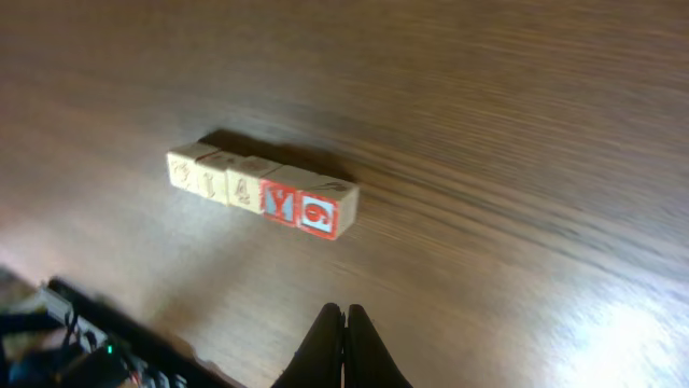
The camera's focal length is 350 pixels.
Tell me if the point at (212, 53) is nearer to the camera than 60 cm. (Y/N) Y.
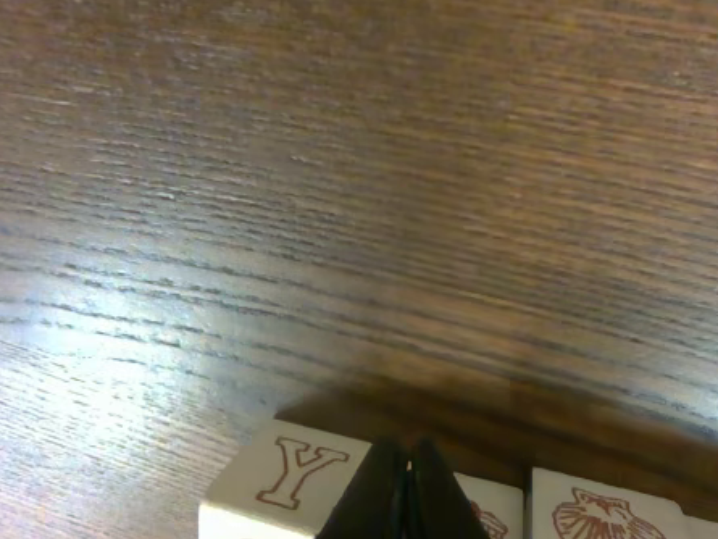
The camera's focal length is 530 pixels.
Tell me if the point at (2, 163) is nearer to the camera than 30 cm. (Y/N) Y.
